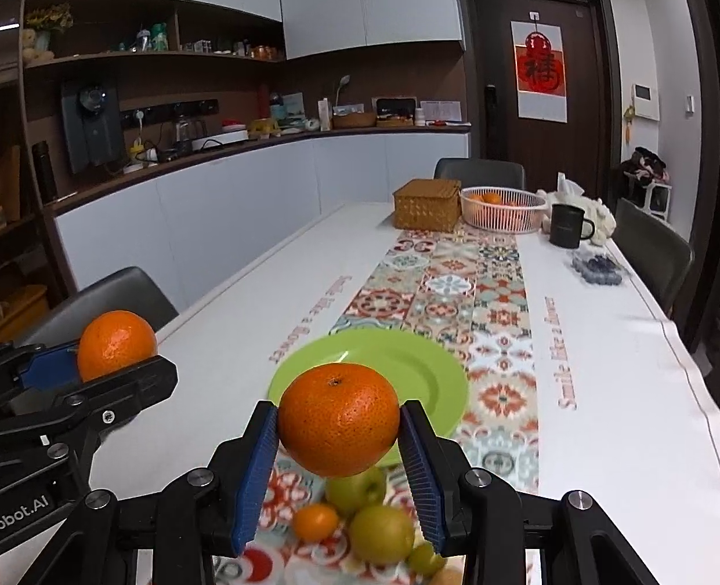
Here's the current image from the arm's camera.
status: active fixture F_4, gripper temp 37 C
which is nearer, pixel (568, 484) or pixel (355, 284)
pixel (568, 484)
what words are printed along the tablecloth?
"Smile like a flower"
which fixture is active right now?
The active fixture is F_4.
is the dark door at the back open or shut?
shut
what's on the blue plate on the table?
the plate is green, not blue
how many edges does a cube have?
12 edges
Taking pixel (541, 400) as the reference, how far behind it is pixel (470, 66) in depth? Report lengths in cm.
142.4
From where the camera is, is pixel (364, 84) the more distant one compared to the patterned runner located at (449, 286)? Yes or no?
Yes.
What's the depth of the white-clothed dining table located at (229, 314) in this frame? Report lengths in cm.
59.8
